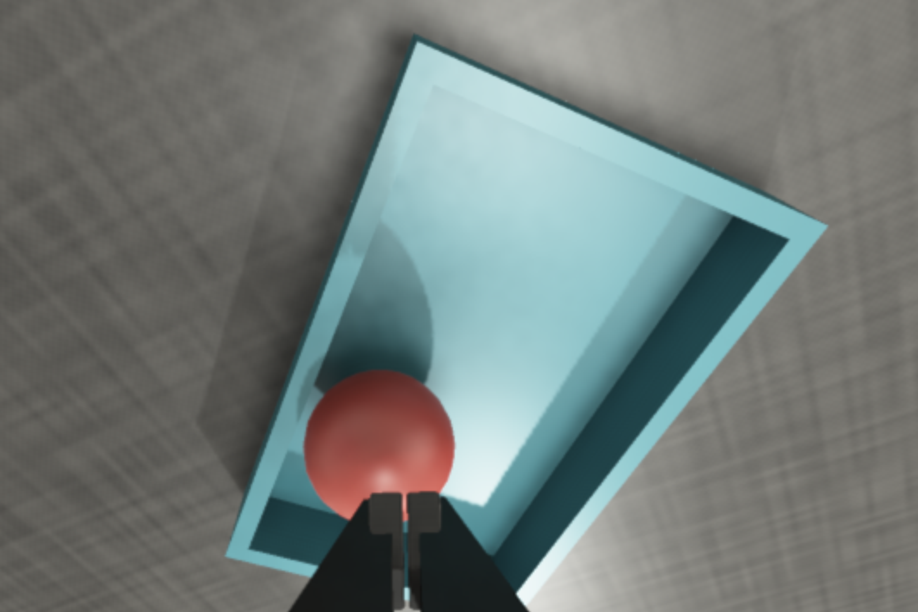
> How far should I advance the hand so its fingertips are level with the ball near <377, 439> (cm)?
2.2 centimetres
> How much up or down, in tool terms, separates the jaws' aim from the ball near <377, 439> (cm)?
0.1 centimetres up
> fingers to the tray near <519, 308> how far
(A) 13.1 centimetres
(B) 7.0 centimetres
(B)
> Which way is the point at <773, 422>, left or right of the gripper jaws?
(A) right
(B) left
(A)
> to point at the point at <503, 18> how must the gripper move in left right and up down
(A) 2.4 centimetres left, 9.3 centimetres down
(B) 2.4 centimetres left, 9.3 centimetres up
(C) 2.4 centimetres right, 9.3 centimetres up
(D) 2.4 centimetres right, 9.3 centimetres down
(C)
